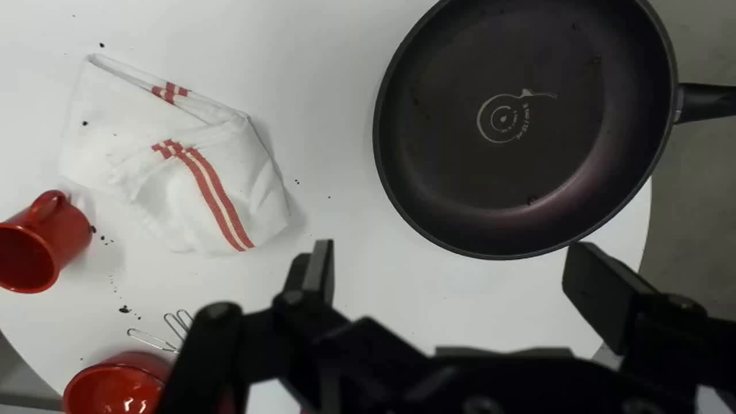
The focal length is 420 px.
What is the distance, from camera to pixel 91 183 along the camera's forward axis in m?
0.48

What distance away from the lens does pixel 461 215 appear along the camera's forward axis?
0.53m

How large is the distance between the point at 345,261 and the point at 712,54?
1.24 meters

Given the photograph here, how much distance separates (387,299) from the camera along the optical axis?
598mm

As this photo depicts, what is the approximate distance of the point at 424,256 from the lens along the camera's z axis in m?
0.57

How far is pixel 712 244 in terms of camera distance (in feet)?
4.88

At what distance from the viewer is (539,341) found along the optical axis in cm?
63.3

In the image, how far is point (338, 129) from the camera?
49.2 cm

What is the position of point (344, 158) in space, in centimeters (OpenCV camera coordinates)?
(-3.0, -6.0, 50.8)

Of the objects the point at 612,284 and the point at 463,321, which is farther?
the point at 463,321

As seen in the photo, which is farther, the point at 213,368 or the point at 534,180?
the point at 534,180

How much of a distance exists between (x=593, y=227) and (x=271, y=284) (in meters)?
0.42

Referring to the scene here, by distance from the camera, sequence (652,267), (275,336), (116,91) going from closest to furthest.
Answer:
1. (275,336)
2. (116,91)
3. (652,267)

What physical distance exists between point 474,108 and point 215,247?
1.117ft

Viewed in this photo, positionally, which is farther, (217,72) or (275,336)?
(217,72)

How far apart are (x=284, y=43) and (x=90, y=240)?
1.179 feet

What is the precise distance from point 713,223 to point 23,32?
1.86m

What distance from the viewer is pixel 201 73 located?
462mm

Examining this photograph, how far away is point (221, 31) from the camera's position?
44.4 centimetres

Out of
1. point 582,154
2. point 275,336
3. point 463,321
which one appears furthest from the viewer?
point 463,321

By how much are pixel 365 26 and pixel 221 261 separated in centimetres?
35.0

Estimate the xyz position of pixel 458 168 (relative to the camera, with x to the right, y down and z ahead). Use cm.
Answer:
(10.8, -4.8, 51.1)

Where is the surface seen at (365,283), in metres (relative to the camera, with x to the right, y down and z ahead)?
(-0.005, 0.104, 0.586)
